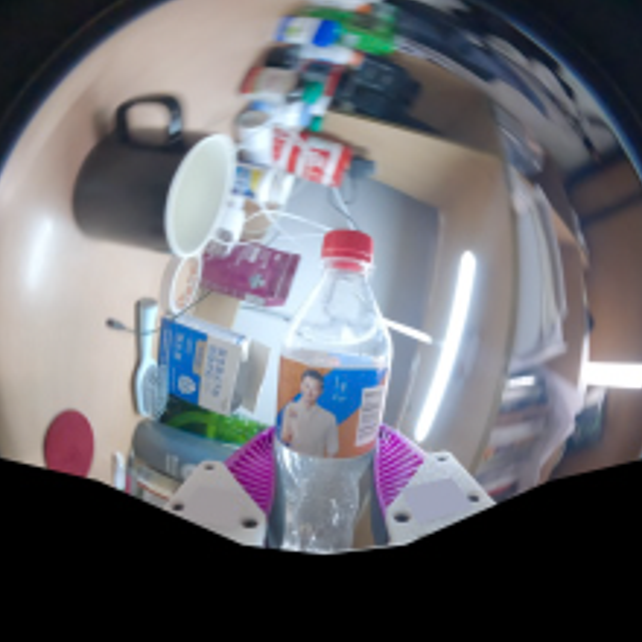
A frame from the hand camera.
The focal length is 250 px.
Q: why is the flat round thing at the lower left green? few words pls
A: It's not green, it's dark red.
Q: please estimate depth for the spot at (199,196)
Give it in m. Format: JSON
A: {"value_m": 0.149}
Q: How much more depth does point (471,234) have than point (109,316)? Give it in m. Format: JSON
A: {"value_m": 0.225}
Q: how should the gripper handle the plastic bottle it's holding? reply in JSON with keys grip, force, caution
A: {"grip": "hold around the body from both sides", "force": "light to moderate", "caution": "thin plastic can crumple if squeezed too hard"}
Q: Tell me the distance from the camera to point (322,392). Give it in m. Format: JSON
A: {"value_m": 0.090}
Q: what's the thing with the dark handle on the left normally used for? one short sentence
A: It's a mug, used for drinking hot or cold beverages.
